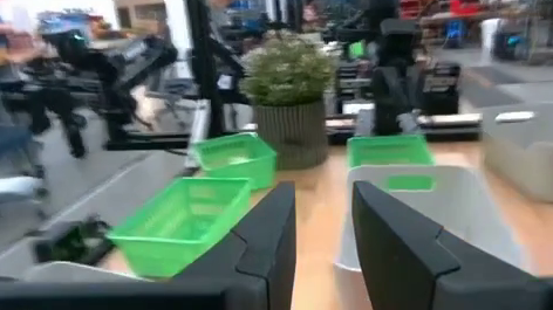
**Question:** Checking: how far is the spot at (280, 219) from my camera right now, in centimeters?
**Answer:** 7.7 centimeters from the camera.

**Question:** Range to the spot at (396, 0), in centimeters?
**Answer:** I'd say 57.2 centimeters.

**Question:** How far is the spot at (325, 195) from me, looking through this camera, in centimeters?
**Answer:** I'd estimate 57.0 centimeters.

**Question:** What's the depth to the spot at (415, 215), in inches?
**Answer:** Close to 3.1 inches.

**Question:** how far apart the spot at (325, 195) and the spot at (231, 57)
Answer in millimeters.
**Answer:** It comes to 419 millimeters.

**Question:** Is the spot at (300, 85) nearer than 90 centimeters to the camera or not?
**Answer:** yes

